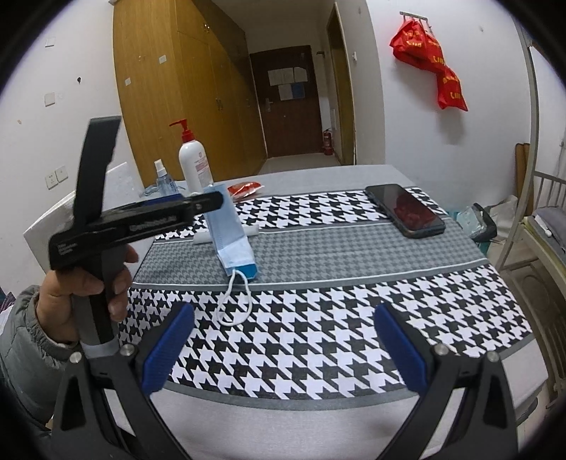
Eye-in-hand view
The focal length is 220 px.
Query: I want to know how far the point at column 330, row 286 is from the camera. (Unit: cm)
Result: Roughly 22 centimeters.
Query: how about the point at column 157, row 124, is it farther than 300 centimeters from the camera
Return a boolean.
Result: False
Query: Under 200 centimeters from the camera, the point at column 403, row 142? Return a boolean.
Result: True
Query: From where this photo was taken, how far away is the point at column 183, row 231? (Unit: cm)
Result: Roughly 37 centimeters.
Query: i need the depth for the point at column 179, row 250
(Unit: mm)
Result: Roughly 321 millimeters.
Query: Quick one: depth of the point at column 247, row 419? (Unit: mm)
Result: Roughly 119 millimeters.
